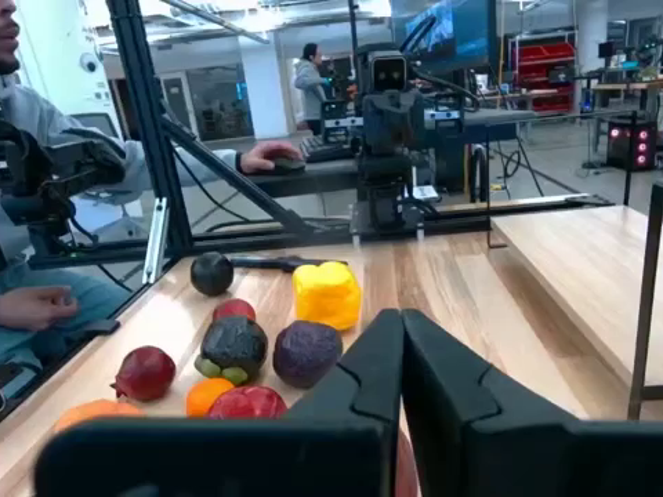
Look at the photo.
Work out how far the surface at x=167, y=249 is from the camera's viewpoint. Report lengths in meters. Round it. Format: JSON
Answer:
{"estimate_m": 0.78}
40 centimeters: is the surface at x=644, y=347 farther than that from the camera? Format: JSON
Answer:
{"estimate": false}
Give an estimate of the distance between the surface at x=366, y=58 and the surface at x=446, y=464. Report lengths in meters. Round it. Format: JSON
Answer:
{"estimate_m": 0.62}
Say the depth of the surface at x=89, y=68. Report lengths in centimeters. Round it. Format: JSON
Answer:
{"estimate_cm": 380}
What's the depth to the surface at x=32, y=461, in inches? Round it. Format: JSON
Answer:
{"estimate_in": 14}
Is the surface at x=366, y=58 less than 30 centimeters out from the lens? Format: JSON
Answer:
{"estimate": false}
